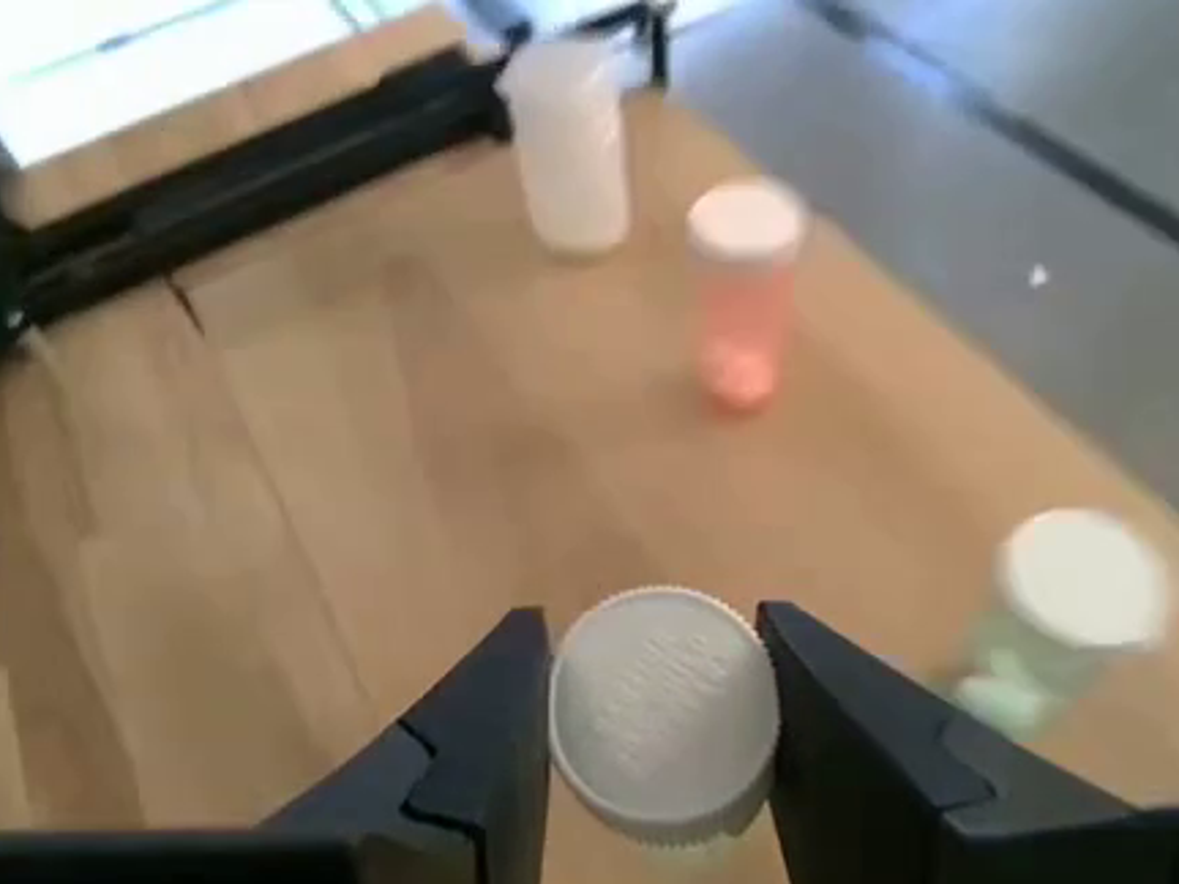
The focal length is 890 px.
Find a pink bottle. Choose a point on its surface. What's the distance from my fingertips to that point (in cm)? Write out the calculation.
Where the fingertips would meet: at (659, 641), depth ≈ 10.9 cm
Pink bottle: at (746, 216), depth ≈ 20.9 cm
Ahead = object depth − fingertip depth = 20.9 − 10.9 = 10.0 cm
Right of the fingertips ≈ 3.0 cm
Down from the fingertips ≈ -8.4 cm
Total distance = √(ahead² + right² + down²) = √(10.0² + 3.0² + (-8.4)²) = 13.4 cm
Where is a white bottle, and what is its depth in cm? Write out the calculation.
Location: (558, 80)
Edges: (518, 157), (619, 137)
Span in the image = √((619 − 518)² + (157 − 137)²) = 103 px
Physical span ≈ 3.2 cm
Distance from the camera = focal length × physical span ÷ span in the image = 890 × 3.2 ÷ 103 = 27.7 cm
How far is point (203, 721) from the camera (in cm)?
37.9
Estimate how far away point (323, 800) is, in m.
0.061
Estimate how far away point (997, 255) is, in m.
1.624
